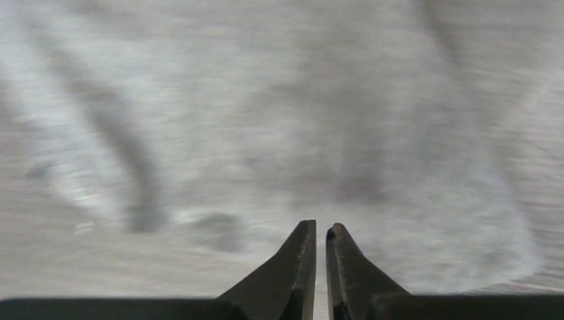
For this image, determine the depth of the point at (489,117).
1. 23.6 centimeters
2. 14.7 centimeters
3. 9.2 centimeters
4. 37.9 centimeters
2
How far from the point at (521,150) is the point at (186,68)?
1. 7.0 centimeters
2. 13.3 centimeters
2
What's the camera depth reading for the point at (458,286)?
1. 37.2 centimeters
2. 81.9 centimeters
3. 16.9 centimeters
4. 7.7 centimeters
3
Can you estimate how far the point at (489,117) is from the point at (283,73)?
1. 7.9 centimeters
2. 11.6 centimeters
1
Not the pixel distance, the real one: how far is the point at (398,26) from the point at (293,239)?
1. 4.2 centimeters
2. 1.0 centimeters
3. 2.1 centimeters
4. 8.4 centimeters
4
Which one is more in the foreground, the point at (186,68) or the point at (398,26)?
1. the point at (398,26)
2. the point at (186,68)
1
